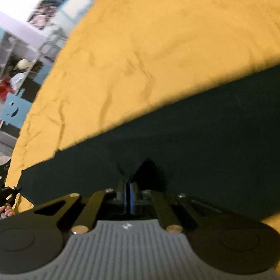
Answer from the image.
depth at the quilt at (151, 54) (cm) = 37.2
Euclidean distance the quilt at (151, 54) to the pants at (194, 137) (cm) = 27.9
the shelf at (5, 51) camera depth (cm) = 145.8
distance camera to the pants at (194, 137) (cm) = 20.2
sensor-to-spot at pixel (251, 102) distance (cm) = 17.1
3D distance between the spot at pixel (240, 110) and the shelf at (5, 51) (cm) = 275.3
the spot at pixel (240, 110) camera distance (cm) = 17.8
